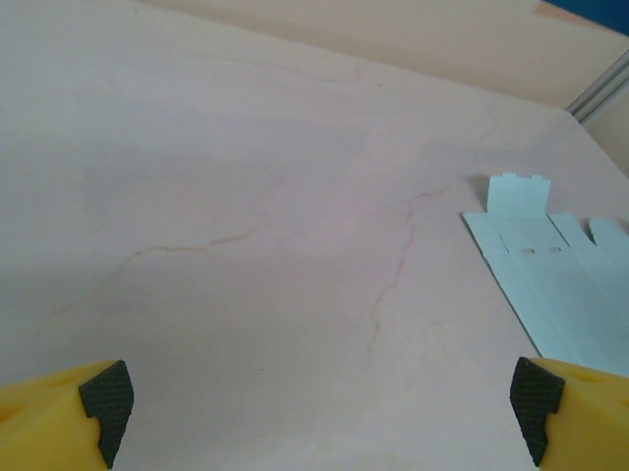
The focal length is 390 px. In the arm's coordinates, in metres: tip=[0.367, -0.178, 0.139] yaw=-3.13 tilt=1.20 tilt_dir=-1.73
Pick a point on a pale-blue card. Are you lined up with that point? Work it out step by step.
Pale-blue card: at (564, 280)
Going straight down, the gripper lands at: (221, 467)
Error right in the image ≈ 0.304 m
Error up in the image ≈ 0.175 m
Image right, in the arm's axes = (cos(yaw), sin(yaw)) = (cos(-3.13), sin(-3.13)) = (-1.000, -0.012)
Image up, in the arm's axes = (-sin(yaw), cos(yaw)) = (0.012, -1.000)
Move = error right · image right + error up · image up = 0.304 · (-1.000, -0.012) + 0.175 · (0.012, -1.000) = (-0.302, -0.179) m
Goal = tip + move = (0.367, -0.178) + (-0.302, -0.179) = (0.065, -0.357) m
Distance to move = √((-0.302)² + (-0.179)²) = 0.351 m
Lined up (within 0.02 m)? 0.351 ≥ 0.02, so no
